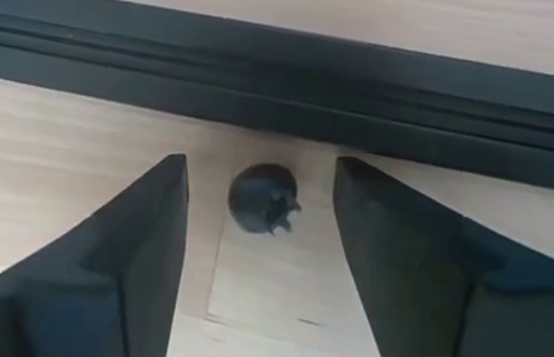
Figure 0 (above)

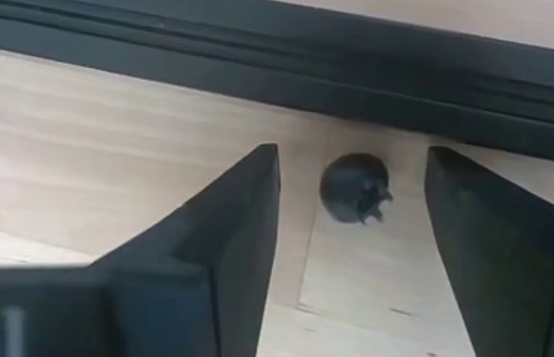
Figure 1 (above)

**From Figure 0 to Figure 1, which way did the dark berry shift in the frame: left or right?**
Right

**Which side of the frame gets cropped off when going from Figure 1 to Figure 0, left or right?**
Left

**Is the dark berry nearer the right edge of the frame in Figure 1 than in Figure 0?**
Yes

